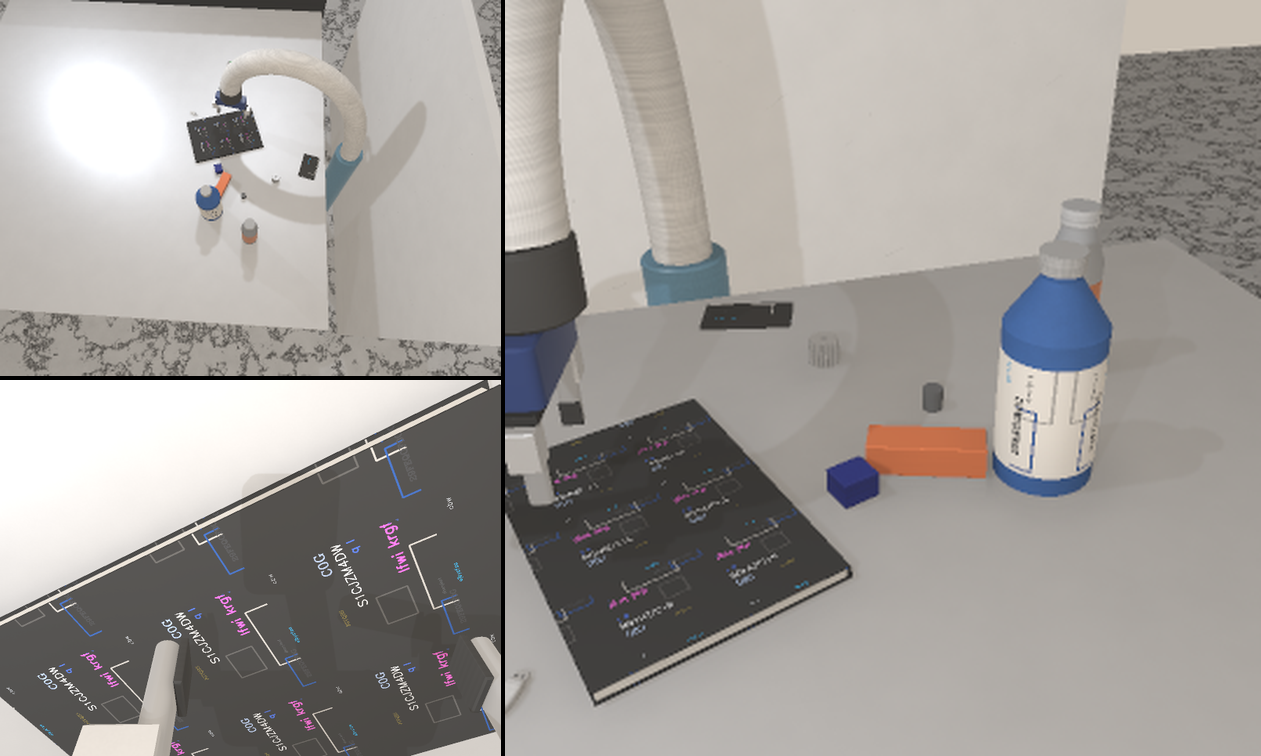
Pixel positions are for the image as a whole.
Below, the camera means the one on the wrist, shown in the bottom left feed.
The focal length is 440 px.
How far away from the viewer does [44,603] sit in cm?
18.0

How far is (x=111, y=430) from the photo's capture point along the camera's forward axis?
0.147 metres

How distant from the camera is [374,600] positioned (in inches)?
6.64

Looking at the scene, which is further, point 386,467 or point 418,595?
point 418,595

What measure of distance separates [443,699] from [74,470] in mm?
180

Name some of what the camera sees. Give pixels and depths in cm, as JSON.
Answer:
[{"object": "book", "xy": [294, 605], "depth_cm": 17.1}]

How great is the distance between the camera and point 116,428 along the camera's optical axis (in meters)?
0.146

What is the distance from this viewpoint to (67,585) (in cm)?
17.9

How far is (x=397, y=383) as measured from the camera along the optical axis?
5.40 inches

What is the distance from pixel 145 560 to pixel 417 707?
0.138 meters

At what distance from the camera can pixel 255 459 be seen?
5.94 inches

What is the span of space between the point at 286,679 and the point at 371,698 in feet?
0.131

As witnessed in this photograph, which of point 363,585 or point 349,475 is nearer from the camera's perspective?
point 349,475

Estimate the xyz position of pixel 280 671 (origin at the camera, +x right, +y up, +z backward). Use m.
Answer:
(0.013, -0.044, -0.189)

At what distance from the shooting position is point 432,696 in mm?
196

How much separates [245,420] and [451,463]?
67 mm

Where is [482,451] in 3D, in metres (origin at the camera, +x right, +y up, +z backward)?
(0.073, 0.037, -0.138)
